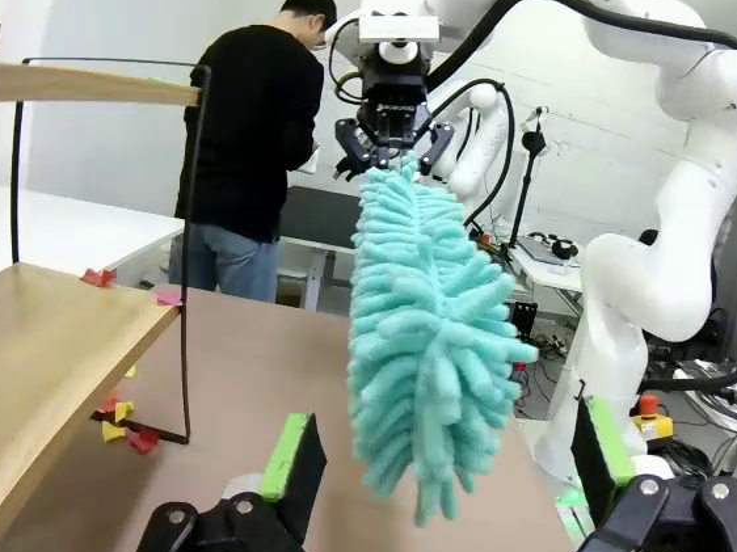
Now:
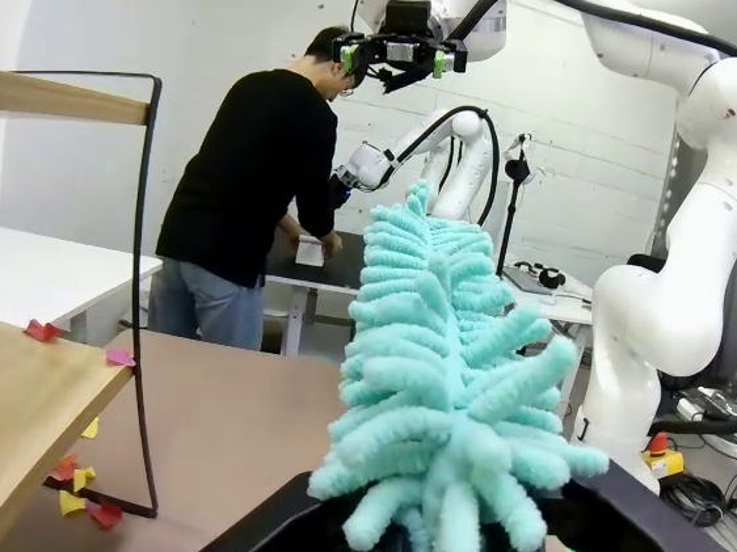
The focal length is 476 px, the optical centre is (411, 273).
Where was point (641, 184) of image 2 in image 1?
[659, 161]
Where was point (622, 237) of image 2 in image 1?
[639, 212]
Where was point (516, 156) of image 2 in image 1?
[532, 128]
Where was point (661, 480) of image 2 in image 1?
[650, 442]
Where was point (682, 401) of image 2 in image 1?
[678, 371]
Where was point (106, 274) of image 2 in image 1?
[137, 234]
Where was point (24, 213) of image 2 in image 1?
[52, 177]
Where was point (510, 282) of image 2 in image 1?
[523, 251]
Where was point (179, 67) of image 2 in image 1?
[203, 35]
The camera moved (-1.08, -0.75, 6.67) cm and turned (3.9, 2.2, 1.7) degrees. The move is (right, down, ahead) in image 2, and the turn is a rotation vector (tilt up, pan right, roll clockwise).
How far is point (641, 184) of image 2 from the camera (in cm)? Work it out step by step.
In image 1: (659, 161)
Lens distortion: too large to triangulate
Depth ≈ 348.8 cm
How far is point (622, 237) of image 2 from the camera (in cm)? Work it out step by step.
In image 1: (639, 212)
Lens distortion: too large to triangulate
Depth ≈ 357.5 cm
